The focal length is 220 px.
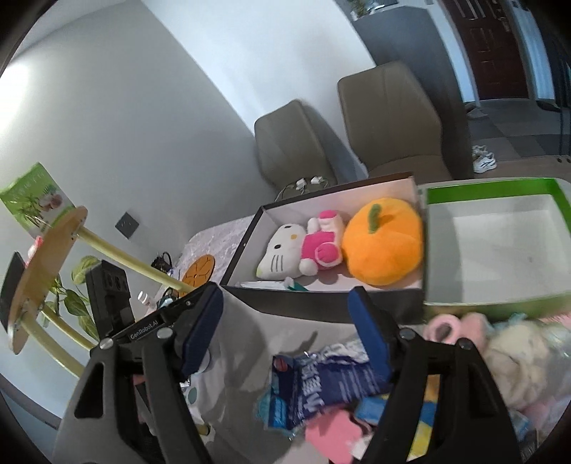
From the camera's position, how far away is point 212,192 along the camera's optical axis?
1080 millimetres

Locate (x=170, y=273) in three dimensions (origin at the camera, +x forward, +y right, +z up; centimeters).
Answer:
(76.4, -46.3, -16.5)

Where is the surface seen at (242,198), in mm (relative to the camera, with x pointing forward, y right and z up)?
(1242, -262, 190)

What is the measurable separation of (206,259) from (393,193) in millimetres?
621

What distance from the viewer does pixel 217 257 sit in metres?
0.687

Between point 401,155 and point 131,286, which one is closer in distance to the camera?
point 131,286

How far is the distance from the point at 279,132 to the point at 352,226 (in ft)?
3.286

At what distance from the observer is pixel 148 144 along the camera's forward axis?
80.0cm

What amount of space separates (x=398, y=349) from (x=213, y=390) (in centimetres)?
43.1

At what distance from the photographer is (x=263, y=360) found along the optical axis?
341mm

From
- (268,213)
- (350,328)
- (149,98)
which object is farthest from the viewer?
(149,98)

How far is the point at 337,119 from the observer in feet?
3.489

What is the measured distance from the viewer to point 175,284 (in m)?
0.518

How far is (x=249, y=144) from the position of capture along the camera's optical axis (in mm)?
1310

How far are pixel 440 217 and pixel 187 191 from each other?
3.309ft

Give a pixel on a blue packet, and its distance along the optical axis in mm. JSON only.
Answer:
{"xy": [321, 386], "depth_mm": 197}

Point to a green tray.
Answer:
[493,193]

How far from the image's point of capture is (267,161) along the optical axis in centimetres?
129.4

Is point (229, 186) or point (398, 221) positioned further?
point (229, 186)
